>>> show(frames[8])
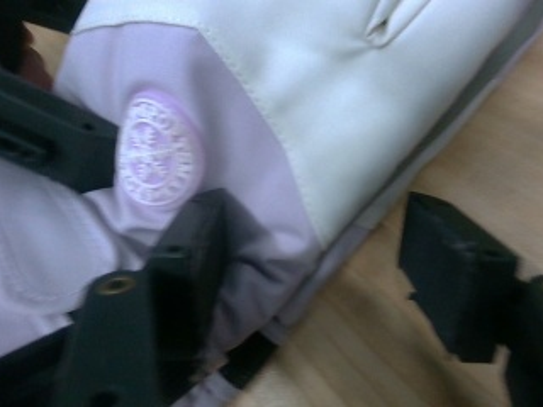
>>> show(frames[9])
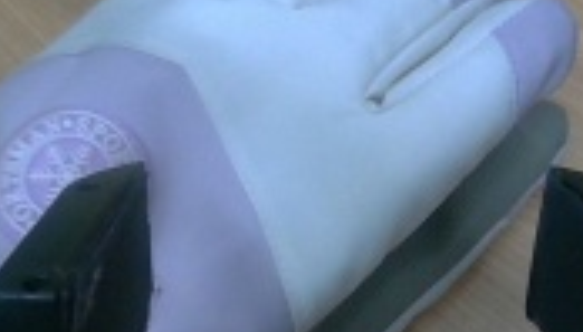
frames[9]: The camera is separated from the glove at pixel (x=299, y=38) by 15.8 centimeters.
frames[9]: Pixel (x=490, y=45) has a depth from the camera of 16.2 centimeters.
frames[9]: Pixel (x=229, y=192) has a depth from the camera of 14.0 centimeters.
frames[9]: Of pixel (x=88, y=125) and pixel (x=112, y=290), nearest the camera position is pixel (x=112, y=290).
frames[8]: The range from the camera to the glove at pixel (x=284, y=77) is 8.5 centimeters.
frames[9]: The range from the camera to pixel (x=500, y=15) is 17.0 centimeters.
